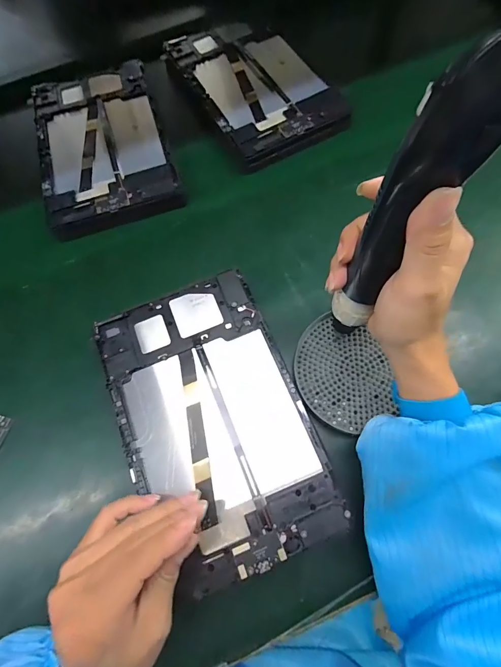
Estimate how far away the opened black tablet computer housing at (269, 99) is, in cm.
44.6
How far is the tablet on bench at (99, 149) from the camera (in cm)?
43.2
